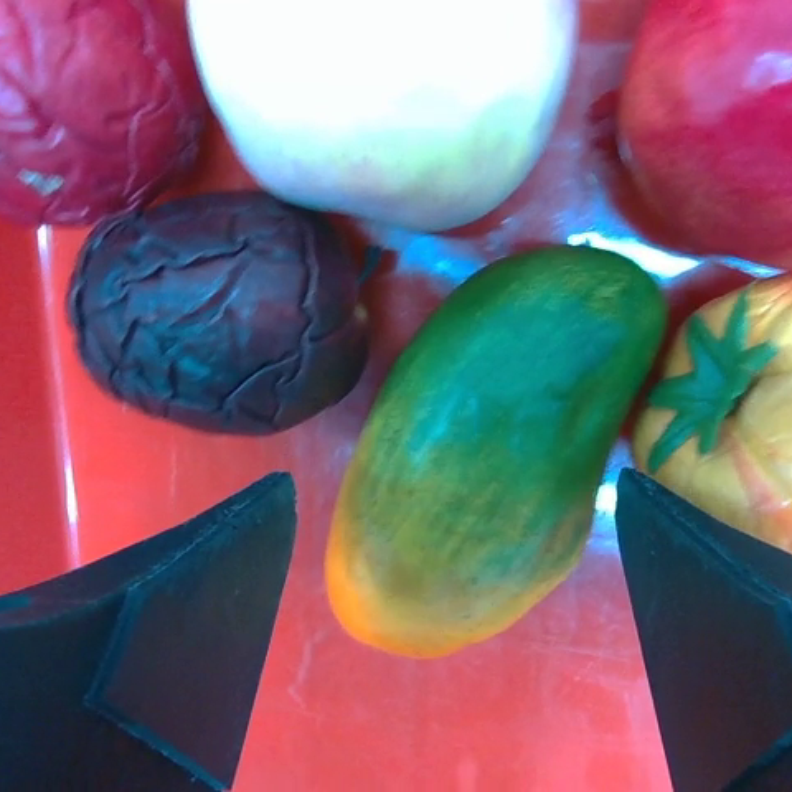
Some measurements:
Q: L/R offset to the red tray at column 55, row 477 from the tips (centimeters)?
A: Roughly 13.6 cm left.
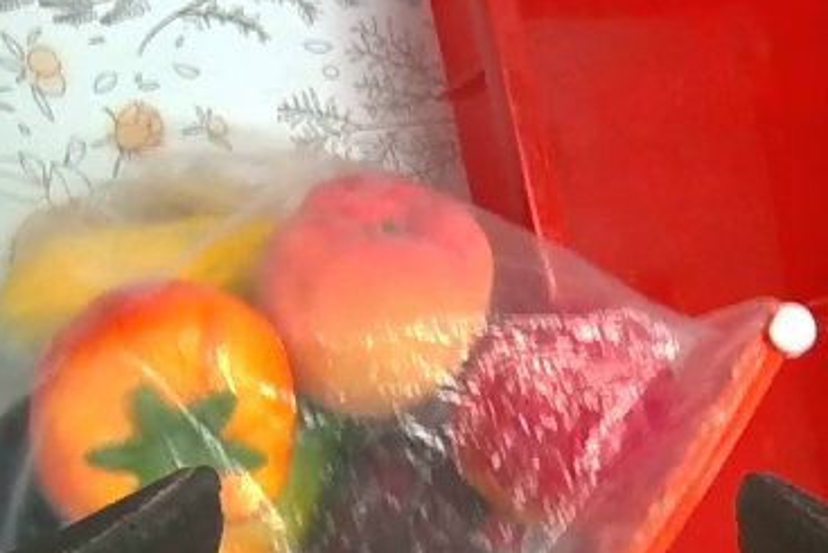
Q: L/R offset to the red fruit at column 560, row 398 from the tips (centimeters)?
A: Roughly 2.4 cm right.
